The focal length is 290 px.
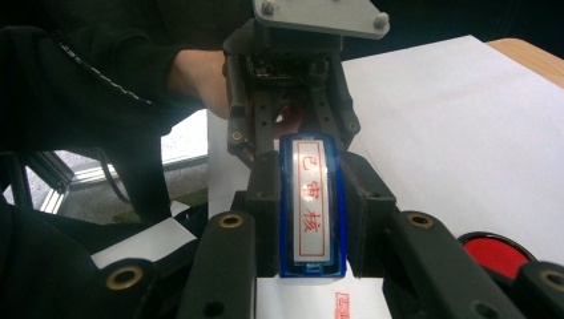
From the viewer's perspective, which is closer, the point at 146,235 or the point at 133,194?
the point at 146,235

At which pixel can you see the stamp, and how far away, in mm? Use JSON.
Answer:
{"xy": [313, 202], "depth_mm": 81}

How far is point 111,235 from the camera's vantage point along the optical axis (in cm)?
35.4

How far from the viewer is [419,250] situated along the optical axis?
0.060 meters

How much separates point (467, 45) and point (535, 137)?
0.233 m

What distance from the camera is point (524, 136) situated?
13.54 inches

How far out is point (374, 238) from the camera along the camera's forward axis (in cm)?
7.6

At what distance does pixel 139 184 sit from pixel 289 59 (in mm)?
398

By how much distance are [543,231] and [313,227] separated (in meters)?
0.297

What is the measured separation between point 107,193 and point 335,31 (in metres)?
1.490

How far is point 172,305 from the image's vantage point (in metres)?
0.062

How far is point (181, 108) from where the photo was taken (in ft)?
0.896

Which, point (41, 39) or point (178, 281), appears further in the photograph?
point (41, 39)

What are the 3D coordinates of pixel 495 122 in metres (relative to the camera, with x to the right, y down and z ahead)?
(0.273, -0.047, 0.364)

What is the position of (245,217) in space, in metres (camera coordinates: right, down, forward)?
(-0.009, 0.014, 0.071)

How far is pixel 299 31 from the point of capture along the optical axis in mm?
145

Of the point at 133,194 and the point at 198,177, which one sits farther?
the point at 198,177

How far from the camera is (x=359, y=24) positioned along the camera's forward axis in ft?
0.424
